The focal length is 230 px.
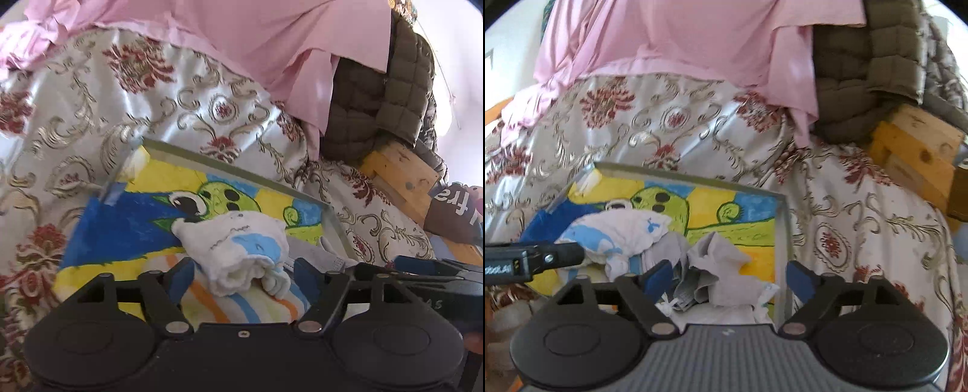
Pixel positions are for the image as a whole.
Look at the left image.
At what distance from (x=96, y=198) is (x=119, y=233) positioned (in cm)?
4.2

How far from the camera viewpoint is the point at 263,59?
0.704 metres

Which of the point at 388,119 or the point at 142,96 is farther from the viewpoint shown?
the point at 388,119

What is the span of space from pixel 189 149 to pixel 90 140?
6.13 inches

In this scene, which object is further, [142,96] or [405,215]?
[405,215]

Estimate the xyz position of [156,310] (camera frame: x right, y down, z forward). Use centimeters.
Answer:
(-3.0, 3.5, 6.7)

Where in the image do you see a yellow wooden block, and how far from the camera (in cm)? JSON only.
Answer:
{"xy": [401, 175], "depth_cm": 53.3}

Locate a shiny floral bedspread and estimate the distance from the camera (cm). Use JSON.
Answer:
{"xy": [90, 127], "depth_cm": 24.4}

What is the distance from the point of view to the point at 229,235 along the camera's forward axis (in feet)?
0.574

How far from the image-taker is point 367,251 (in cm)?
40.1

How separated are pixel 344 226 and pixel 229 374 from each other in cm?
44.9

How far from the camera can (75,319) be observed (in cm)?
5.0

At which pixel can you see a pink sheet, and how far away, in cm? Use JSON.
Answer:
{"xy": [242, 45], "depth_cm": 65.3}

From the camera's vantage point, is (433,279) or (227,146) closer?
(433,279)

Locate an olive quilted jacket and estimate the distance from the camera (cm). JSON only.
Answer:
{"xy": [377, 100], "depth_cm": 56.1}

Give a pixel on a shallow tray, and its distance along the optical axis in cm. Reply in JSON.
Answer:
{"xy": [232, 170], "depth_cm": 35.2}

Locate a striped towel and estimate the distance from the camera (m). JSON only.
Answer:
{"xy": [242, 308], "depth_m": 0.155}

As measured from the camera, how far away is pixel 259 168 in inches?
16.29

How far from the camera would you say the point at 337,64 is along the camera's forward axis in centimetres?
55.4

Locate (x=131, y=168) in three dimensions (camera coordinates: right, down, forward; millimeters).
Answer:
(-145, -51, 260)

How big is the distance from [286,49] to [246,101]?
1.463ft

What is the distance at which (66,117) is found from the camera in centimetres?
22.0

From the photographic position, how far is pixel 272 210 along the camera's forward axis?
14.37 inches
